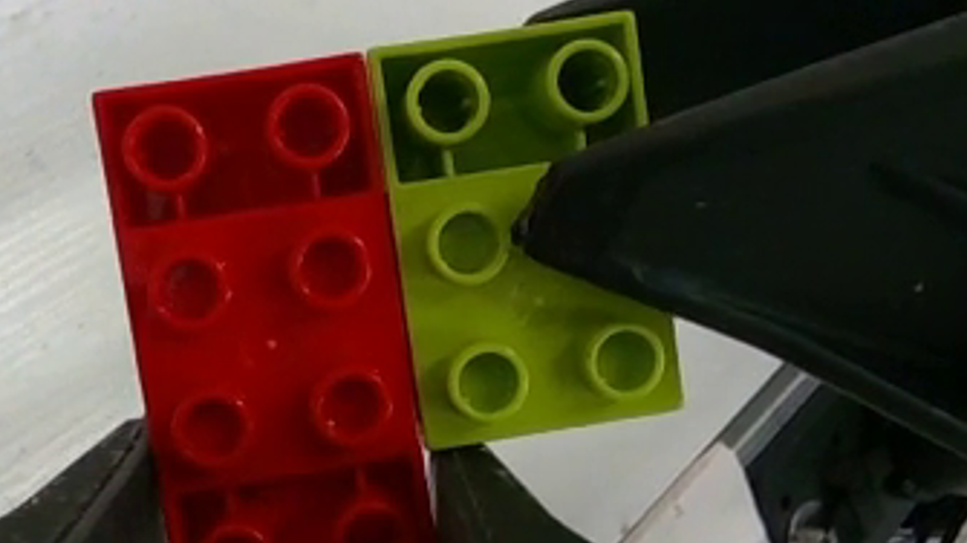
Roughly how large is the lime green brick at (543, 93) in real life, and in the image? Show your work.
Physical span ≈ 3.1 cm
Edges: (384, 118), (641, 79)
Span in pixels = √((641 - 384)² + (118 - 79)²) = 260 px
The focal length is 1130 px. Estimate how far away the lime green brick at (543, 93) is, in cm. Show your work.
Distance = focal length × physical span / span in pixels = 1130 × 3.1 / 260 = 13.5 cm
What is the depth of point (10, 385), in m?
0.246
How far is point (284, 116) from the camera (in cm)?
12.9
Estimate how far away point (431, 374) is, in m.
0.134
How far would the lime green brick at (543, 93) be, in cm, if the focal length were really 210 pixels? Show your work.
Distance = focal length × physical span / span in pixels = 210 × 3.1 / 260 = 2.5 cm
